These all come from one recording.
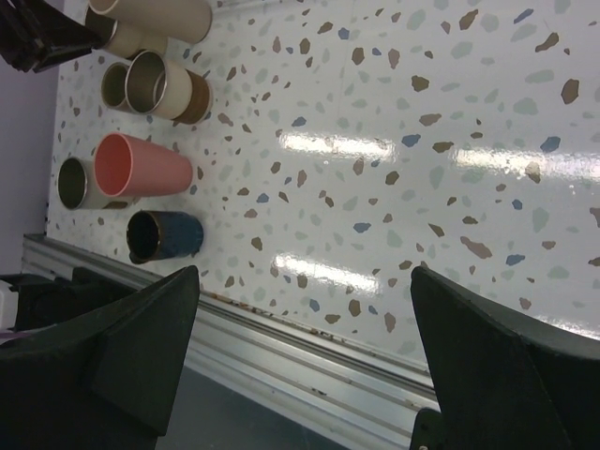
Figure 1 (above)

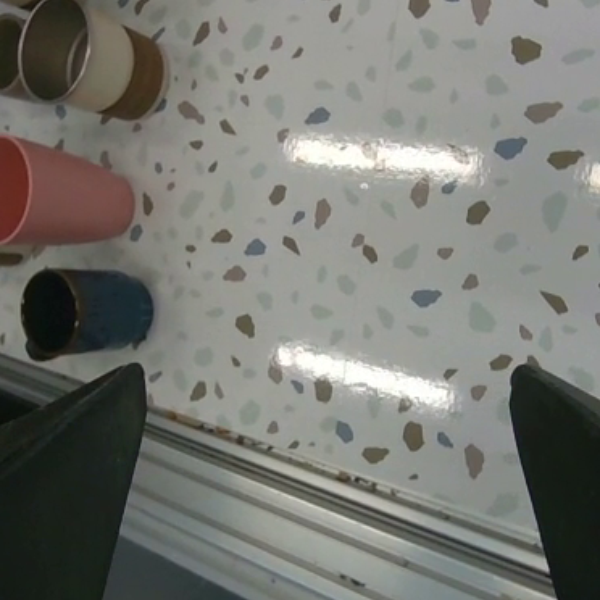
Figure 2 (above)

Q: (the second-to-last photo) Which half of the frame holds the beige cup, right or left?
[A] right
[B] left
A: B
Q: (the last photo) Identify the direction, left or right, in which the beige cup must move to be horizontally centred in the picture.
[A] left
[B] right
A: B
